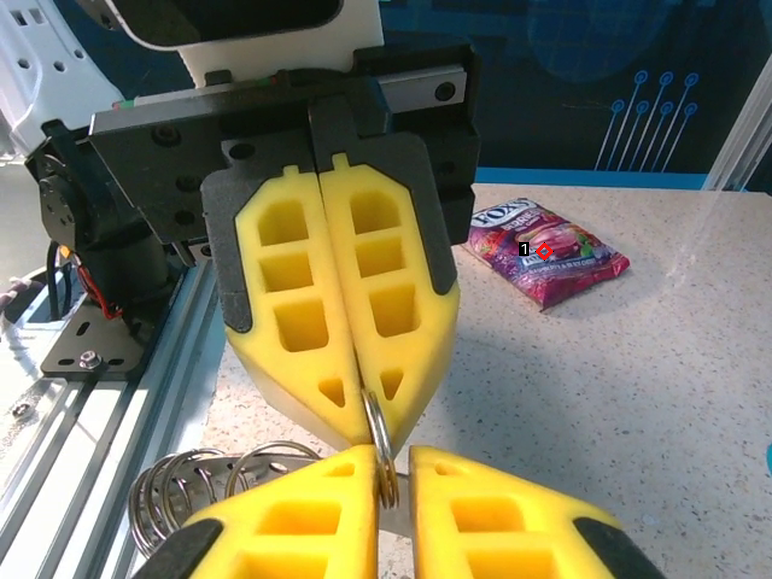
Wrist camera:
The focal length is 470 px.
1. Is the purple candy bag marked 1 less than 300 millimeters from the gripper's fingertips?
No.
